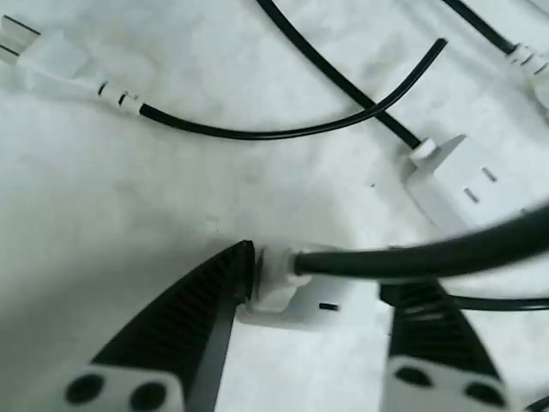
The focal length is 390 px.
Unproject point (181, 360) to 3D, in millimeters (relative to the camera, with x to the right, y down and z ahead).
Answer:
(-19, 34, 83)

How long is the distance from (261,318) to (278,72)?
9.9 centimetres

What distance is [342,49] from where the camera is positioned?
171mm

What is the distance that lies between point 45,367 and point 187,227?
6.4 cm

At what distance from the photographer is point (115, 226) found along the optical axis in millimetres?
140

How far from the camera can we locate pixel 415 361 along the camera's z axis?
81 mm

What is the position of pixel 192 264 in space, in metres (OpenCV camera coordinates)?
(-0.028, 0.023, 0.142)

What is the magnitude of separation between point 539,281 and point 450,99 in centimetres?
8.8

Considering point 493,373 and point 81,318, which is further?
point 81,318

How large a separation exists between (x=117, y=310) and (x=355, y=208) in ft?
0.32

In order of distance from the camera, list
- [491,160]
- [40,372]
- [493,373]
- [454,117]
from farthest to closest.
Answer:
[454,117], [491,160], [40,372], [493,373]

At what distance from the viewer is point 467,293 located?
0.16 meters

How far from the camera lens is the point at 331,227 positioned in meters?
0.15

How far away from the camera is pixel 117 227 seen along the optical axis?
140 millimetres

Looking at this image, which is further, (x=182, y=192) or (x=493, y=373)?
(x=182, y=192)

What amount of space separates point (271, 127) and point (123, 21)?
7.2cm

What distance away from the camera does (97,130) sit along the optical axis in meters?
0.14

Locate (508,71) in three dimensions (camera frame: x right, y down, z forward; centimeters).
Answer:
(11.1, -6.0, 18.3)

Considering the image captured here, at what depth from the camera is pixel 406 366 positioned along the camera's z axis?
8.0cm

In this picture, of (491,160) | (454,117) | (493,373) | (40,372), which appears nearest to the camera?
(493,373)

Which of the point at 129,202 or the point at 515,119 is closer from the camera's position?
the point at 129,202

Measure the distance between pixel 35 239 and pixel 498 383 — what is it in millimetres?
140

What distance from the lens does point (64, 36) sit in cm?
14.7
